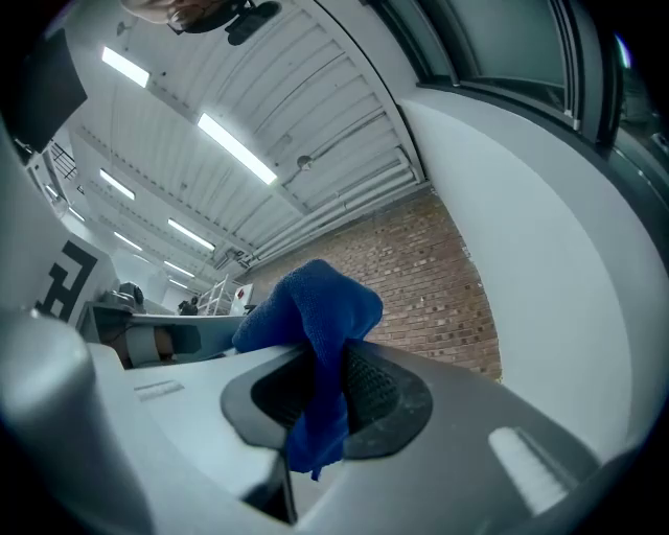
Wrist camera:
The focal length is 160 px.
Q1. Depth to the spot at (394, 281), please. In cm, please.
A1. About 146 centimetres

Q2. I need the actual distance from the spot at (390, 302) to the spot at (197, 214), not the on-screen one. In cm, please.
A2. About 379 centimetres

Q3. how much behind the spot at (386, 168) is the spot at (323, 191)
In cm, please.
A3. About 40 centimetres

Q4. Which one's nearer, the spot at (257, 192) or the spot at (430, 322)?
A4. The spot at (430, 322)

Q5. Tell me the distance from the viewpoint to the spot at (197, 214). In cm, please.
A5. About 261 centimetres

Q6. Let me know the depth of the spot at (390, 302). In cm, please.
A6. About 139 centimetres

